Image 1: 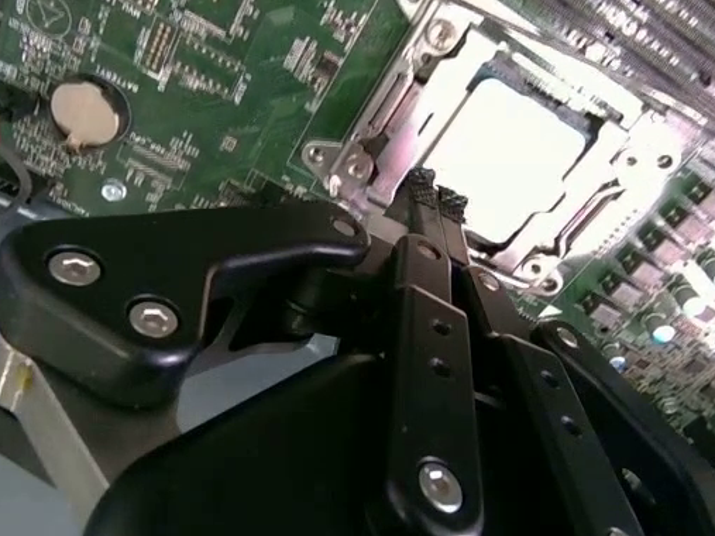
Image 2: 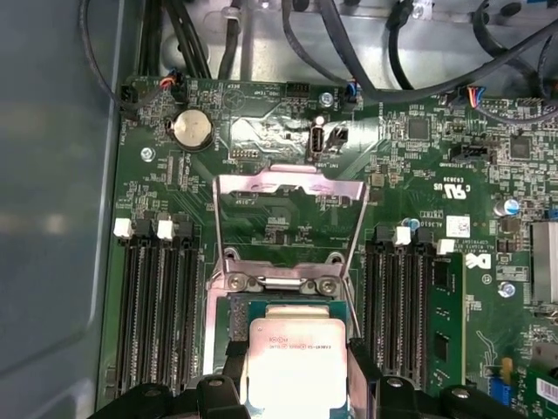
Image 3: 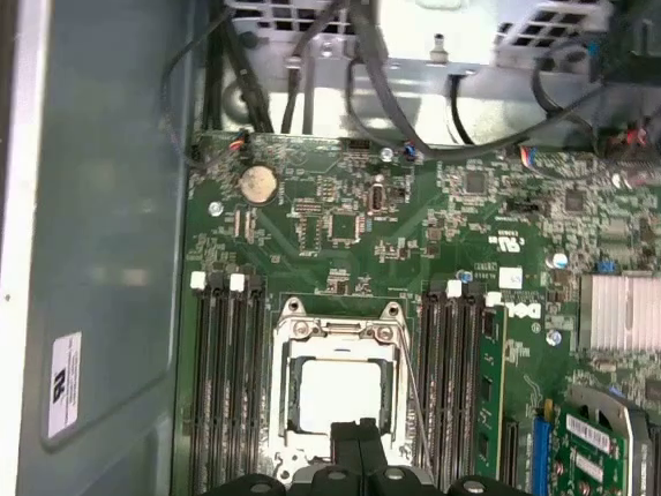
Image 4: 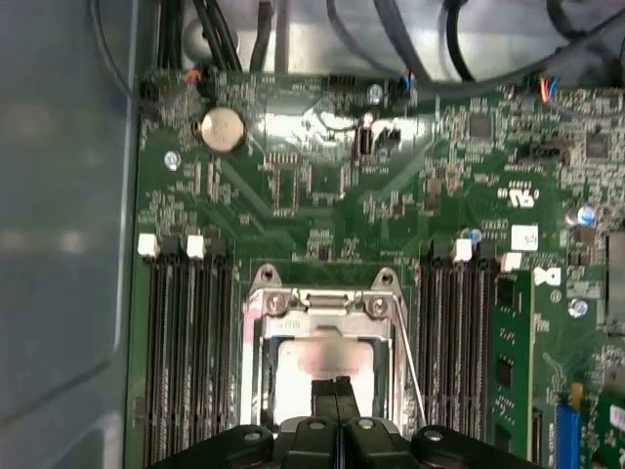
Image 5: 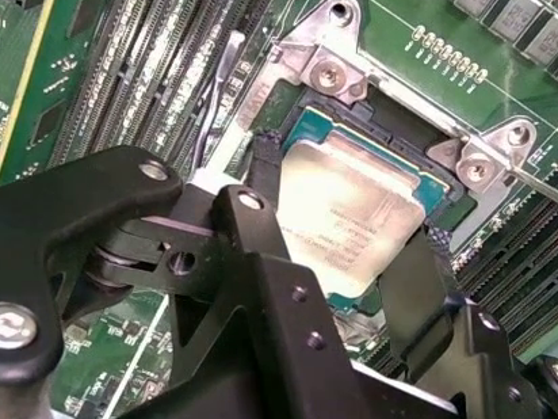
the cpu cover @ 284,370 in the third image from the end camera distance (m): 0.252
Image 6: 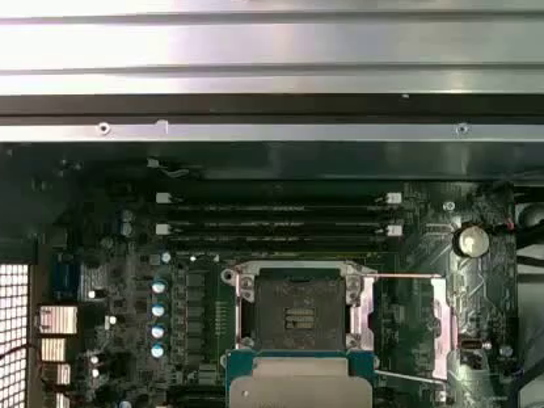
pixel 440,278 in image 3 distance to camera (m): 0.258
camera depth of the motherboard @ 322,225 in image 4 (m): 0.182
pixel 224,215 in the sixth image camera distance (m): 0.346
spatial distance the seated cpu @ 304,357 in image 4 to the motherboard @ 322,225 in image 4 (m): 0.060
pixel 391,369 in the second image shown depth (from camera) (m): 0.175
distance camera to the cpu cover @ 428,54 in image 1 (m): 0.153
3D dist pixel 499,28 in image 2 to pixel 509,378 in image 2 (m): 0.203
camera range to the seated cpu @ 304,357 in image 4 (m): 0.172
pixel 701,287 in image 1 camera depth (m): 0.192
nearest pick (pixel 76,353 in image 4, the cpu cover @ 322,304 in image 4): pixel 76,353 in image 4
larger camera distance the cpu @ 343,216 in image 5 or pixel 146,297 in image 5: pixel 146,297 in image 5
